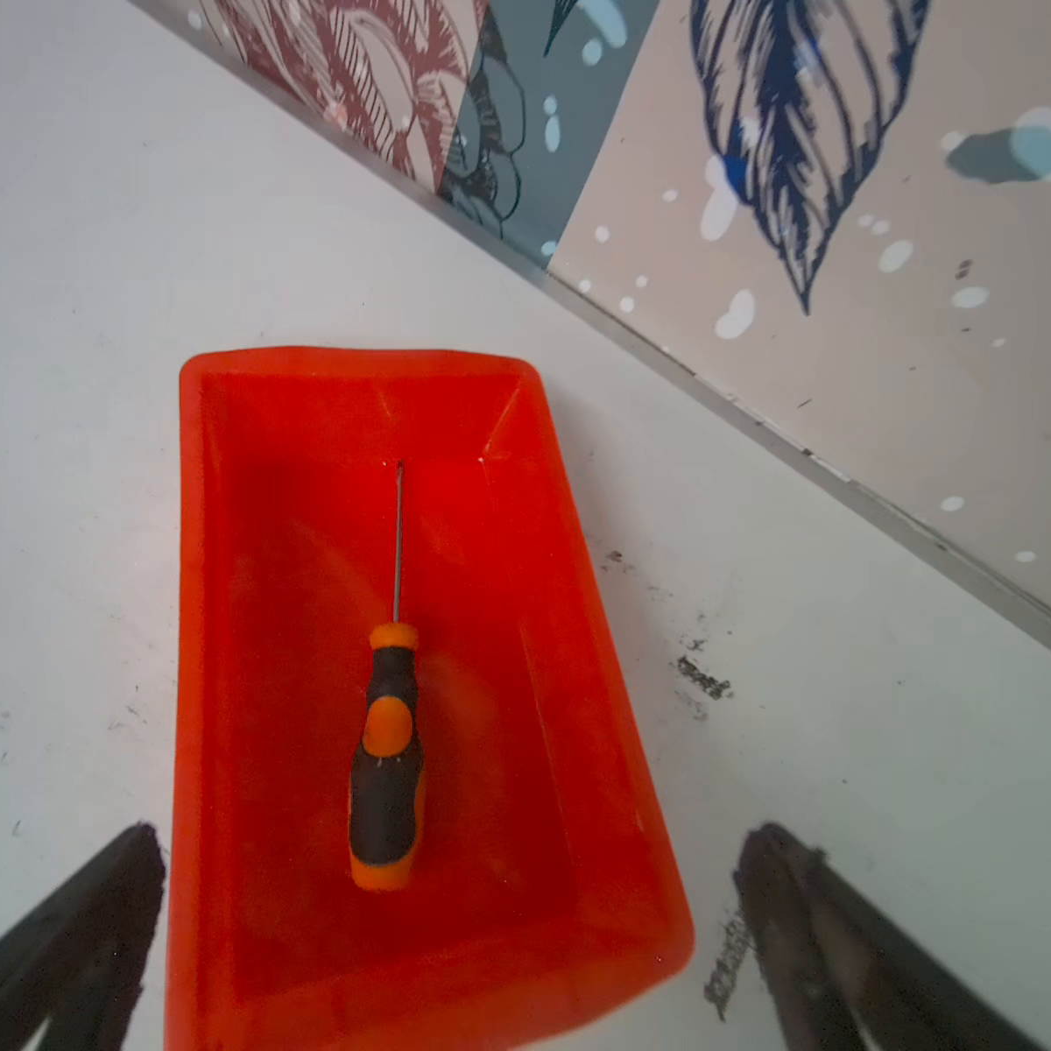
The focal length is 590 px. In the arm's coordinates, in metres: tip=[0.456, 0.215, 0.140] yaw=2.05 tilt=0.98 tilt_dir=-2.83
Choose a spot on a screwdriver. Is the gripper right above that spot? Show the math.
Screwdriver: pixel (388, 756)
Where the gripper would land: (370, 855)
Error right in the picture ≈ 0.004 m
Error up in the picture ≈ 0.026 m
Picture right, in the arm's axes = (cos(yaw), sin(yaw)) = (cos(2.05), sin(2.05)) = (-0.461, 0.887)
Picture up, in the arm's axes = (-sin(yaw), cos(yaw)) = (-0.887, -0.461)
Move = error right × picture right + error up × picture up = 0.004 × (-0.461, 0.887) + 0.026 × (-0.887, -0.461) = (-0.025, -0.008) m
Target = tip + move = (0.456, 0.215) + (-0.025, -0.008) = (0.431, 0.207) m
Distance to move = √((-0.025)² + (-0.008)²) = 0.026 m
Lined up (within 0.02 m)? 0.026 ≥ 0.02, so no
